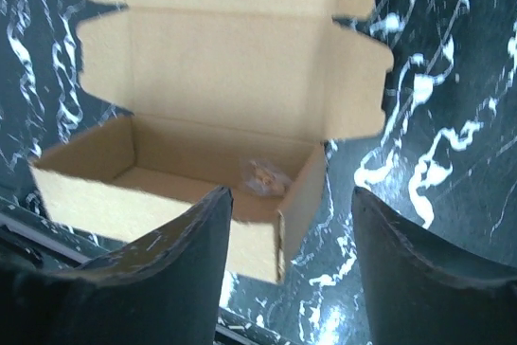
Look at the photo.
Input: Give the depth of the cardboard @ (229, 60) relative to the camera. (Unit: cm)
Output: about 28.9 centimetres
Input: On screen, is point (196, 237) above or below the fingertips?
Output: below
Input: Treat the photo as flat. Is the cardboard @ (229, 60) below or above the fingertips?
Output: above
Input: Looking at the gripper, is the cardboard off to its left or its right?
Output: left
